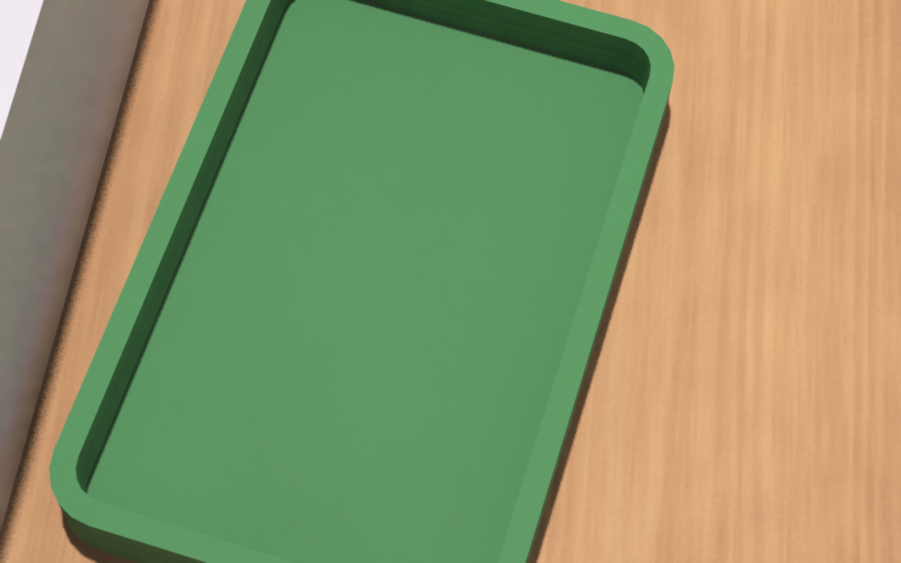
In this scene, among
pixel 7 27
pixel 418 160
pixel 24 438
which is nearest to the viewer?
pixel 7 27

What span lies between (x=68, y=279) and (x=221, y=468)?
5.8 cm

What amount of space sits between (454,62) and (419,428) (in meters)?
0.09

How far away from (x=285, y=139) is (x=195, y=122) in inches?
0.94

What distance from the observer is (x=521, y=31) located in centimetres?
45.8

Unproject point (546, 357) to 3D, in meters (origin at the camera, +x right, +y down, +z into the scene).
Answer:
(0.021, 0.017, 0.427)

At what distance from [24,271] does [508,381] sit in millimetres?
106

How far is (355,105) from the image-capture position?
0.45m

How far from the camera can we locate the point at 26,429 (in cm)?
41.9

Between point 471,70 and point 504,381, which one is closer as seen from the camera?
point 504,381

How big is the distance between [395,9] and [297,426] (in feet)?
0.36

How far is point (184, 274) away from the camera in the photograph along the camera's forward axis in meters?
0.43

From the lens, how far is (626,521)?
1.360ft

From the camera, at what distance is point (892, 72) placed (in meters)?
0.47

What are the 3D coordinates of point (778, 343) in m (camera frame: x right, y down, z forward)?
(0.073, 0.014, 0.433)

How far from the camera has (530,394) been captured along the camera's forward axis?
1.389 feet

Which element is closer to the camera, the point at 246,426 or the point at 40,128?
the point at 40,128

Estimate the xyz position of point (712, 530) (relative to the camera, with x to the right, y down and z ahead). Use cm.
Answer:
(5.6, 5.3, 41.4)

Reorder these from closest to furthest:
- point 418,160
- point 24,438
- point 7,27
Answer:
1. point 7,27
2. point 24,438
3. point 418,160

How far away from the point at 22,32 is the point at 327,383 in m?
0.10

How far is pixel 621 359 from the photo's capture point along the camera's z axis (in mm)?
431

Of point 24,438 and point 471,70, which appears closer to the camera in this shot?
point 24,438

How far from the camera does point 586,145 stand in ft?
1.48
